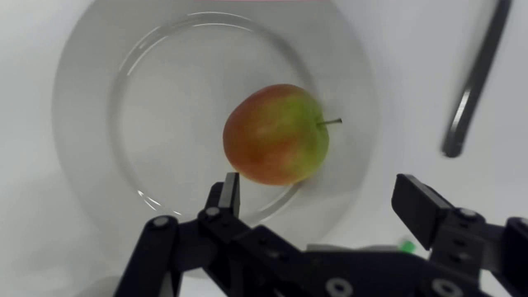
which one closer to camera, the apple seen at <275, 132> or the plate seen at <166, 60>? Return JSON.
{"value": "apple"}
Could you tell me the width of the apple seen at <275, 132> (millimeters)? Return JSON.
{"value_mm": 69}
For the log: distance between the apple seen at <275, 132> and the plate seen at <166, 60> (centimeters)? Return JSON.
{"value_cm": 11.9}
